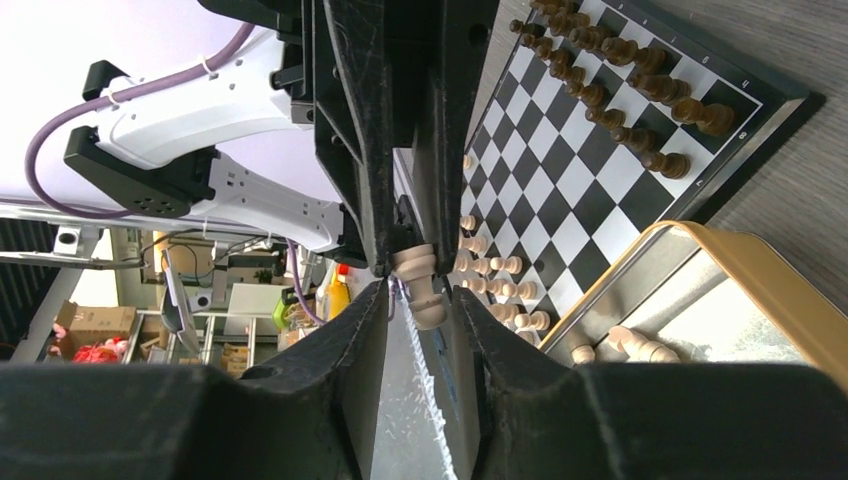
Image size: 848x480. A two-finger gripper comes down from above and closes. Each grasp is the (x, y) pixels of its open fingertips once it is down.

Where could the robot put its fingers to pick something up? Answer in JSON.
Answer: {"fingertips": [[681, 127], [745, 107]]}

